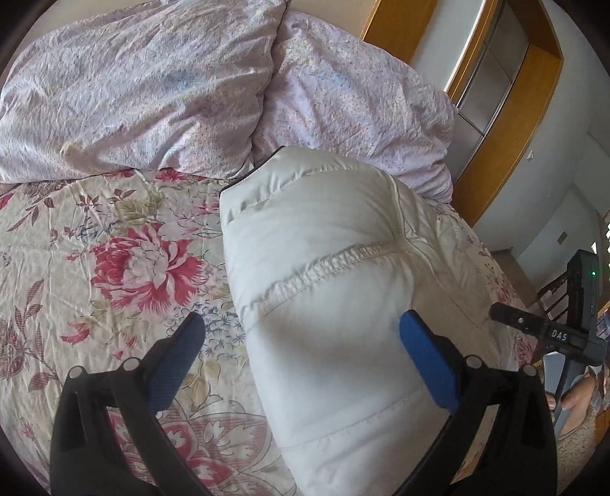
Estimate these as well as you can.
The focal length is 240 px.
The nearer to the camera, of the spot at (x=197, y=319) and the spot at (x=212, y=299), is the spot at (x=197, y=319).
Weighing the spot at (x=167, y=321) against the spot at (x=253, y=153) for camera distance, the nearer is the spot at (x=167, y=321).
From the viewpoint, the spot at (x=488, y=142) is farther than the spot at (x=480, y=368) by approximately 1.047 m.
Between the spot at (x=480, y=368) and the spot at (x=488, y=142), the distance is 1.773 m.
The range from the camera to the spot at (x=373, y=116) is 0.372 m.
The distance from the spot at (x=373, y=116) to the spot at (x=197, y=319) is 0.430 m.
